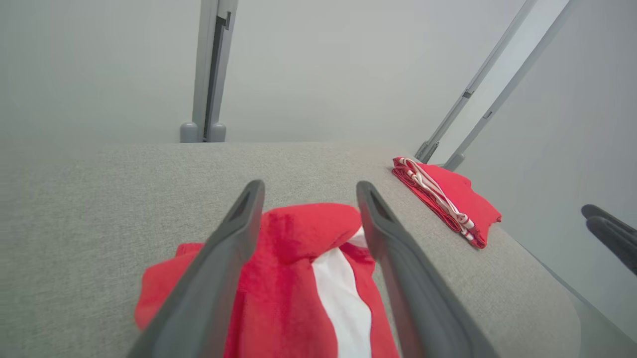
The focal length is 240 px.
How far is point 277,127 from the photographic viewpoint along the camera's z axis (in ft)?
2.382

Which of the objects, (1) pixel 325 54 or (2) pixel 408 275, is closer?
(2) pixel 408 275

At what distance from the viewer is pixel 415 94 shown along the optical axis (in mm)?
935

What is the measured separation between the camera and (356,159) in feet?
1.538

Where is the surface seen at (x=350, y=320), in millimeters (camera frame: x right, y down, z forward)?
(17, 76, 125)

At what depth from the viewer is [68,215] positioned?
0.198m

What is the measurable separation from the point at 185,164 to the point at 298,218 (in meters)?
0.229

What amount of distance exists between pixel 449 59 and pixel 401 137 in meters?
0.347

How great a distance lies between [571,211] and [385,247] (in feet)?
4.440

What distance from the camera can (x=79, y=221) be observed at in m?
0.198

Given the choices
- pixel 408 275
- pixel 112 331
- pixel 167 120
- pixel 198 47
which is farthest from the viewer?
pixel 167 120

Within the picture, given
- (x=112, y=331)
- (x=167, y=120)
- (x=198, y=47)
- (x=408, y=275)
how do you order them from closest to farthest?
1. (x=408, y=275)
2. (x=112, y=331)
3. (x=198, y=47)
4. (x=167, y=120)

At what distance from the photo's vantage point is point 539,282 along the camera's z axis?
0.375 m

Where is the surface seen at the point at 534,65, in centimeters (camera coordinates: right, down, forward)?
(91.2, -45.4, 98.0)

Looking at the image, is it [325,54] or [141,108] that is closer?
[141,108]

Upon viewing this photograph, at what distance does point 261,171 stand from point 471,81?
1.133 m

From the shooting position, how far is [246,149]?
385mm

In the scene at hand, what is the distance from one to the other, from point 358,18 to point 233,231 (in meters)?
0.703

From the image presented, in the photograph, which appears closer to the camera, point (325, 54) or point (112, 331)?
point (112, 331)

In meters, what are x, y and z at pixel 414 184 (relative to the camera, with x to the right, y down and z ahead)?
(0.176, 0.021, 0.442)

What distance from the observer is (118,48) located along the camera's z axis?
0.429 meters

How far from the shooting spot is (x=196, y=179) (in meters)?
0.284

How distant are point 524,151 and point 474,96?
0.334 metres
